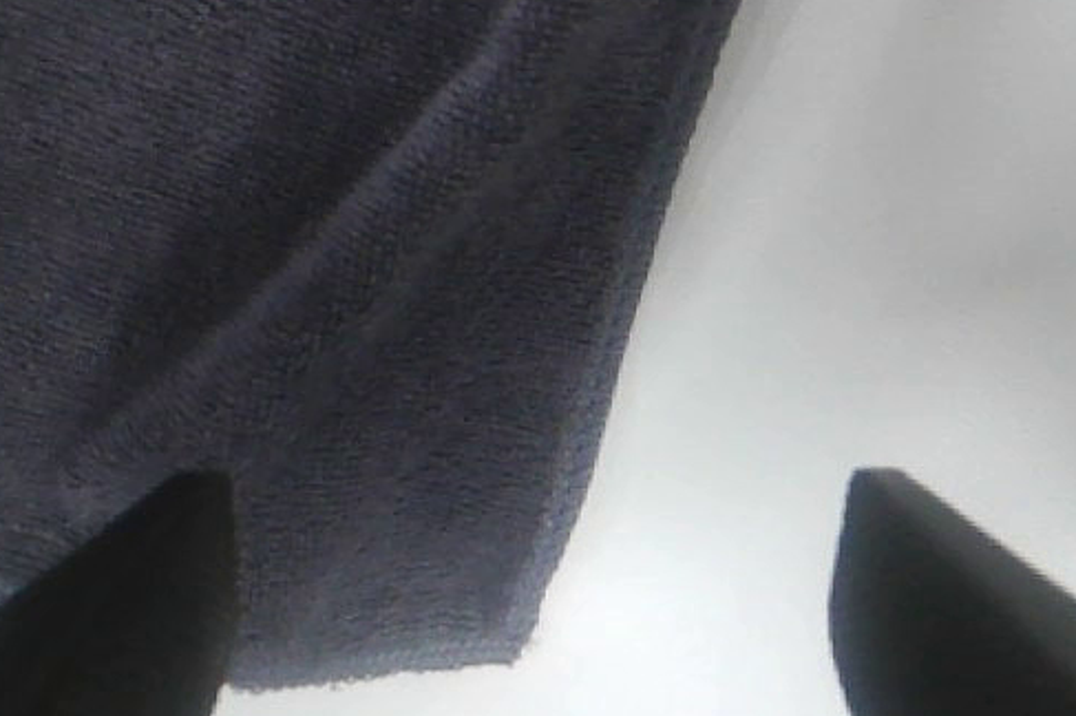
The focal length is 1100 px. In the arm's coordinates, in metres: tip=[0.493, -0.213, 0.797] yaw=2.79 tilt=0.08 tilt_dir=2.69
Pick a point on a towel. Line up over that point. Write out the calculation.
Towel: at (270, 215)
Going straight down, the gripper lands at: (497, 326)
Offset right in the image ≈ -0.033 m
Offset up in the image ≈ 0.019 m
Image right, in the arm's axes = (cos(yaw), sin(yaw)) = (cos(2.79), sin(2.79)) = (-0.939, 0.344)
Image up, in the arm's axes = (-sin(yaw), cos(yaw)) = (-0.344, -0.939)
Move = offset right × image right + offset up × image up = -0.033 × (-0.939, 0.344) + 0.019 × (-0.344, -0.939) = (0.024, -0.029) m
Goal = tip + move = (0.493, -0.213) + (0.024, -0.029) = (0.517, -0.242) m
Length of the move = √(0.024² + (-0.029)²) = 0.038 m
Lined up already (within 0.02 m)? 0.038 ≥ 0.02, so no
